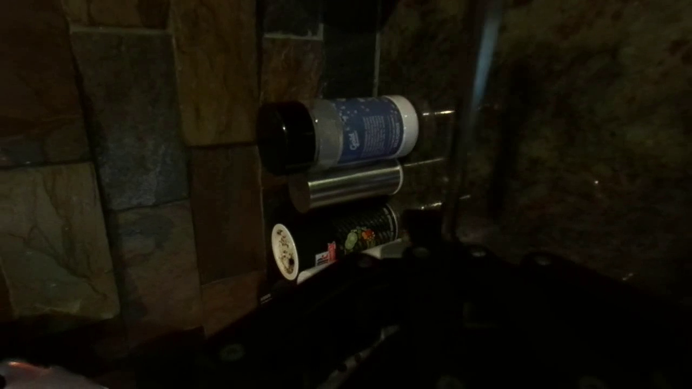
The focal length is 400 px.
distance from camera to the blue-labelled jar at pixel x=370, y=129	25 cm.
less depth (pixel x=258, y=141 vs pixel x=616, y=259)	Pixel x=616, y=259.
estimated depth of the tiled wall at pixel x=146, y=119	22 cm.
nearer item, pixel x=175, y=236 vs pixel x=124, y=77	Pixel x=124, y=77.
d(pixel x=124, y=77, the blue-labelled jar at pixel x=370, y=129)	14 cm.
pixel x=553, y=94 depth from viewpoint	20 cm.
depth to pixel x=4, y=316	22 cm.
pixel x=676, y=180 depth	16 cm.
